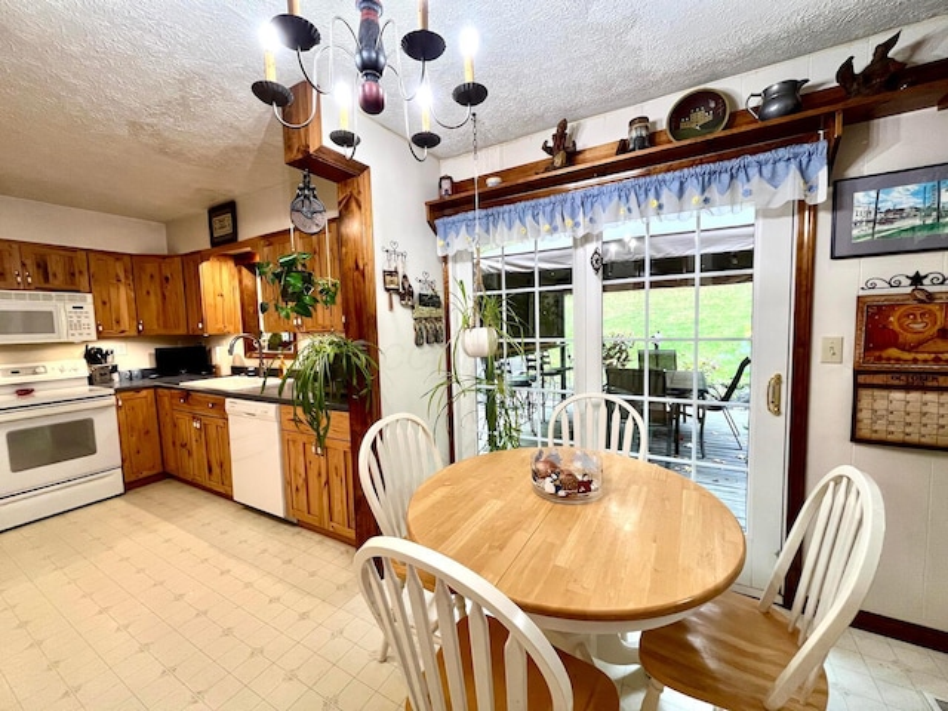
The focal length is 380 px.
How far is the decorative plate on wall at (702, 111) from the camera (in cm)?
185.2
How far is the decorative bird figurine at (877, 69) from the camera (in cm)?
146.7
